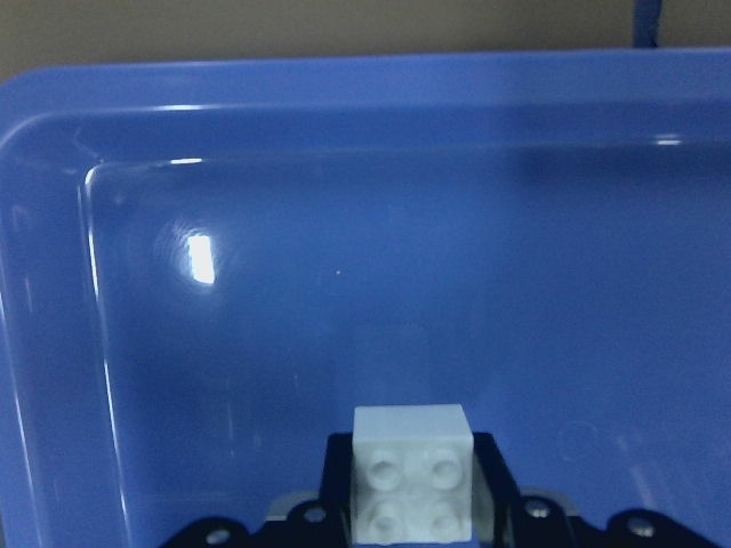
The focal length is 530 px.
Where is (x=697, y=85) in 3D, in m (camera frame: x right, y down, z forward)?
(0.092, -0.054, 0.148)

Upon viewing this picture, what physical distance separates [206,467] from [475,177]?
14.5cm

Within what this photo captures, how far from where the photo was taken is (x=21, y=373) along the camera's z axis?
16.1cm

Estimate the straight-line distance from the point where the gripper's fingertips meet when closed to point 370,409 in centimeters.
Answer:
2.1

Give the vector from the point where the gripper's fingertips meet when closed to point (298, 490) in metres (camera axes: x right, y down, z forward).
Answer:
(-0.039, 0.024, 0.041)

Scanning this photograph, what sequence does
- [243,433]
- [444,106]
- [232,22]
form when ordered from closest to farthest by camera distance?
[444,106]
[232,22]
[243,433]

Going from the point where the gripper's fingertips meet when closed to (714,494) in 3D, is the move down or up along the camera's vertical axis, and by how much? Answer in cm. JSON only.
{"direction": "down", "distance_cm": 2.8}

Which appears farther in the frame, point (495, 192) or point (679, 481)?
point (679, 481)

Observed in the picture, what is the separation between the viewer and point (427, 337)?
191 millimetres

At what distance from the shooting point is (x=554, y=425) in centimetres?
19.9

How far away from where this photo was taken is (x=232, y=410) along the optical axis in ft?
0.638

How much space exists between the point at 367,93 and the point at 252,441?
130mm

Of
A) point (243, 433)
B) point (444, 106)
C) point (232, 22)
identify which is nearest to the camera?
point (444, 106)

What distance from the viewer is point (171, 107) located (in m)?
0.147

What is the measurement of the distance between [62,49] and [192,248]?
76 mm

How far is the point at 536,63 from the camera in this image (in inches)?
5.76

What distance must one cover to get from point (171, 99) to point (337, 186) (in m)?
0.059

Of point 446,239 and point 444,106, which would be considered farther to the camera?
point 446,239

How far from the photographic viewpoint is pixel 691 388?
197 mm

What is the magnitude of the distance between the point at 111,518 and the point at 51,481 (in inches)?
1.38

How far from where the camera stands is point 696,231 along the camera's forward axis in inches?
7.35

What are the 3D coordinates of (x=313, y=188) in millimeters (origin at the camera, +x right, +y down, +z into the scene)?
(-19, -30, 181)

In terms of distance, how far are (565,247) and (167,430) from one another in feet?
0.521

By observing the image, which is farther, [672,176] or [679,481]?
[679,481]

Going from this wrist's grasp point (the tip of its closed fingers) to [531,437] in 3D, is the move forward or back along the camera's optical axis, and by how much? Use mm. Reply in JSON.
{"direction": "forward", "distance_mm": 39}

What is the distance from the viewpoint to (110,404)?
0.631ft

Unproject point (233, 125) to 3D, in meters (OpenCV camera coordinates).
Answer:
(-0.039, -0.044, 0.155)
